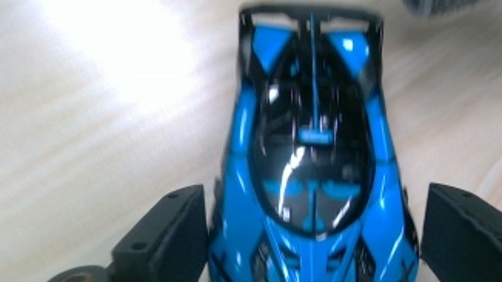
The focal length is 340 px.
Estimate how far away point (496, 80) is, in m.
0.190
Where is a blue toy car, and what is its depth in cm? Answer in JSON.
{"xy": [313, 247], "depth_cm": 10.6}
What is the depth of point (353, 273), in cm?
10.4
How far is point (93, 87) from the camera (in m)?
0.172
